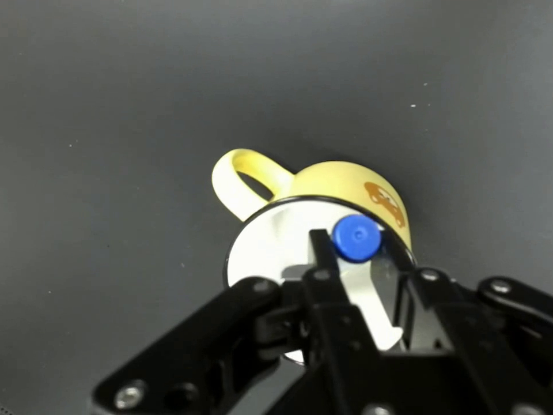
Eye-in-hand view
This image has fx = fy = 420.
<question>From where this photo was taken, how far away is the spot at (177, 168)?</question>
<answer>The spot at (177, 168) appears at a camera distance of 303 mm.</answer>
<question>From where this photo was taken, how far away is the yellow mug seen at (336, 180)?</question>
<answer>The yellow mug seen at (336, 180) appears at a camera distance of 220 mm.</answer>
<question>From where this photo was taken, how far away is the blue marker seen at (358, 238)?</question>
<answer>The blue marker seen at (358, 238) appears at a camera distance of 161 mm.</answer>
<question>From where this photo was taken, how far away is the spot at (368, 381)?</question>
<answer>The spot at (368, 381) appears at a camera distance of 77 mm.</answer>
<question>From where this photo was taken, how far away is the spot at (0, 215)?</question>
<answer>The spot at (0, 215) appears at a camera distance of 365 mm.</answer>
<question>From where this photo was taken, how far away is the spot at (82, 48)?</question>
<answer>The spot at (82, 48) appears at a camera distance of 289 mm.</answer>
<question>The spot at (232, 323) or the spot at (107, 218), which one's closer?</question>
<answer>Out of the spot at (107, 218) and the spot at (232, 323), closest to the camera is the spot at (232, 323).</answer>
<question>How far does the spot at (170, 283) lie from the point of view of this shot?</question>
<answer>The depth of the spot at (170, 283) is 342 mm.</answer>
